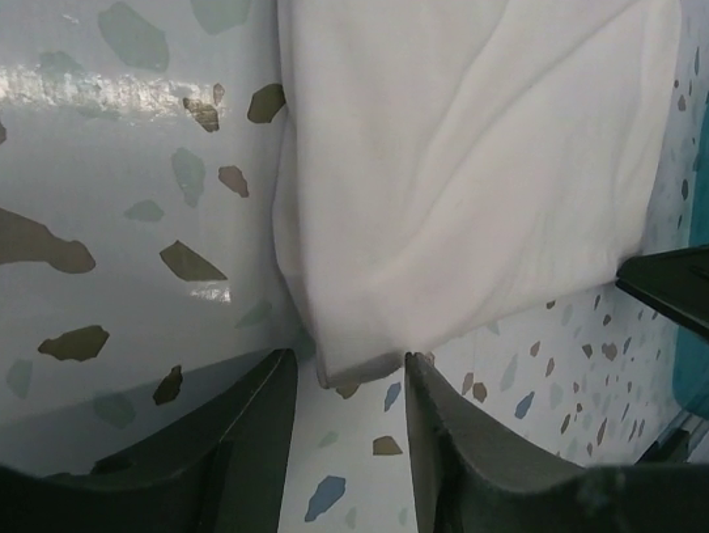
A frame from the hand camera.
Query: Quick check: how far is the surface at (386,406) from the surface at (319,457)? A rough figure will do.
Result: 32 mm
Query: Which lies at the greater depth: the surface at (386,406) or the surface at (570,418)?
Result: The surface at (570,418)
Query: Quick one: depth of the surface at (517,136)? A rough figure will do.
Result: 192 mm
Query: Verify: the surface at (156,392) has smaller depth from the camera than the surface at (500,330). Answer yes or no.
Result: Yes
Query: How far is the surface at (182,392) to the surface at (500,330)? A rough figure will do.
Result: 153 mm
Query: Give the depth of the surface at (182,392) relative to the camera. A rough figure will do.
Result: 132 mm
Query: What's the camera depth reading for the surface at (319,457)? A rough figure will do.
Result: 167 mm
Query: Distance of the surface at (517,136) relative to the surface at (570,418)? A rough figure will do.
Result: 199 mm
